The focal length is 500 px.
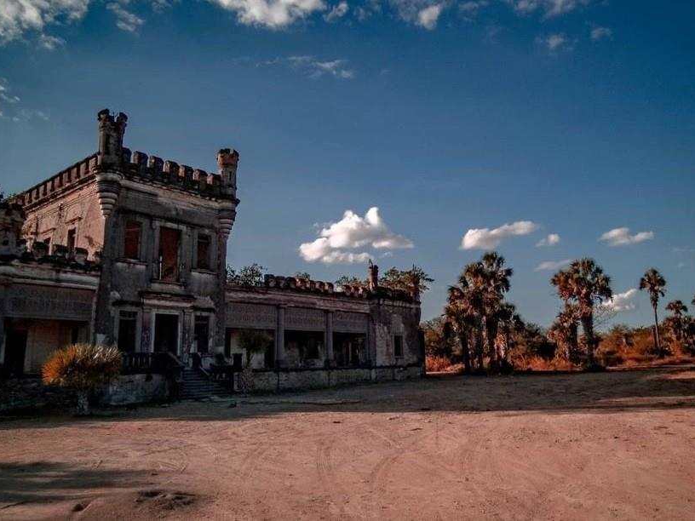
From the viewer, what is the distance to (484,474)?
7.78 m

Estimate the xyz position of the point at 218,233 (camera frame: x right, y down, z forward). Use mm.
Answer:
(-6413, -1323, 24760)

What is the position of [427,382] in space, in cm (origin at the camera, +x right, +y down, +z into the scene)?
(461, 711, 2936)

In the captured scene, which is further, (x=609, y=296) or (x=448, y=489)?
(x=609, y=296)

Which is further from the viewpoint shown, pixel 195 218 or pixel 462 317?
pixel 462 317

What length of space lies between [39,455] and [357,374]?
879 inches

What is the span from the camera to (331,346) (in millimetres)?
30249

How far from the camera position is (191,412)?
15364mm

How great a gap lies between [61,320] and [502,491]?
766 inches

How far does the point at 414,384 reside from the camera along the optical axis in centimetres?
2820

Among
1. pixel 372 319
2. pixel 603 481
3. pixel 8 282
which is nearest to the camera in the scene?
pixel 603 481

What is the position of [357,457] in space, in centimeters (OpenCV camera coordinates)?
(17, 351, 895)

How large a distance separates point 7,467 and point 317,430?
6.24 meters

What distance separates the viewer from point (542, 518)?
5.78m

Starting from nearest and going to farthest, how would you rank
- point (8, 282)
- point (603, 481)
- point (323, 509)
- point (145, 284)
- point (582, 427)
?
point (323, 509), point (603, 481), point (582, 427), point (8, 282), point (145, 284)

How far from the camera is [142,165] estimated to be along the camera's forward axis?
22.2 m

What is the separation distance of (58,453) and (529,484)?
812 centimetres

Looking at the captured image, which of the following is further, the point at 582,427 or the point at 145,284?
the point at 145,284

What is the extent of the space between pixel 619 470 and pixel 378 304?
25.4 m

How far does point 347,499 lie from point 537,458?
4109 mm

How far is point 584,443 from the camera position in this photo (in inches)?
397

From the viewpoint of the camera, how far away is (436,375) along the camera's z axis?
124 ft

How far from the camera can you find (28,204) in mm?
25343
